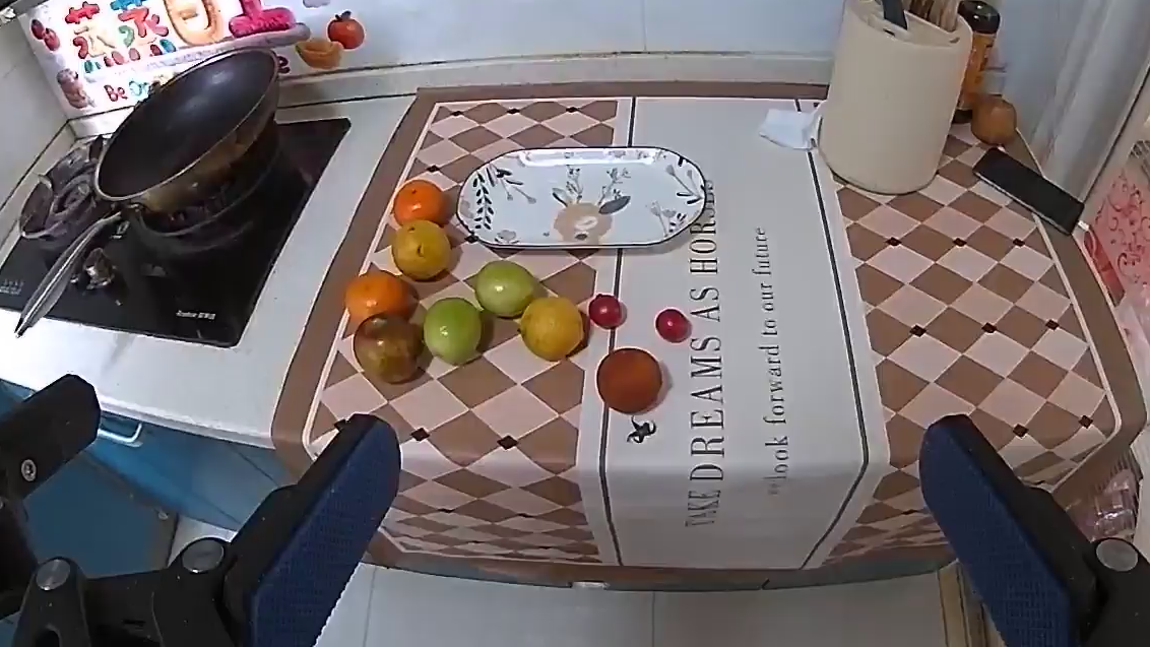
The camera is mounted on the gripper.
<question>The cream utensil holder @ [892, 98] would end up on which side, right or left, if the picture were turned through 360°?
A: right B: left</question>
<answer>A</answer>
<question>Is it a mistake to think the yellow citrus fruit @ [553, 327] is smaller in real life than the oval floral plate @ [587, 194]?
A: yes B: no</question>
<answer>B</answer>
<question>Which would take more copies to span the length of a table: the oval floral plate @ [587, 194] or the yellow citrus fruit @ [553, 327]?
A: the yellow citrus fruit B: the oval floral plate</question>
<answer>A</answer>
